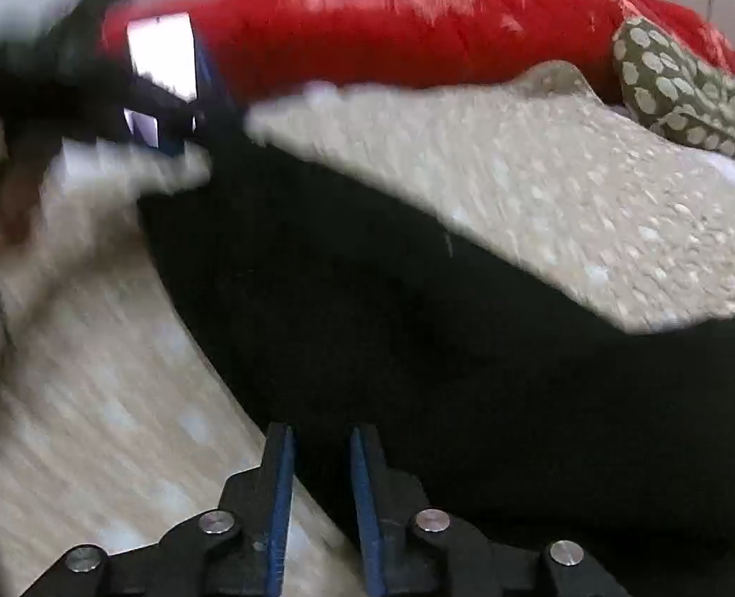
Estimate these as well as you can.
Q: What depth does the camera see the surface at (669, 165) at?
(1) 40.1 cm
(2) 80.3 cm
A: 1
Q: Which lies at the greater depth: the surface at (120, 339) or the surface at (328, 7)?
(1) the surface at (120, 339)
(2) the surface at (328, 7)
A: 2
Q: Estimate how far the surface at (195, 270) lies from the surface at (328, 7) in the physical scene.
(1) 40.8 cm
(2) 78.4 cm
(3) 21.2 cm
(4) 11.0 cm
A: 1
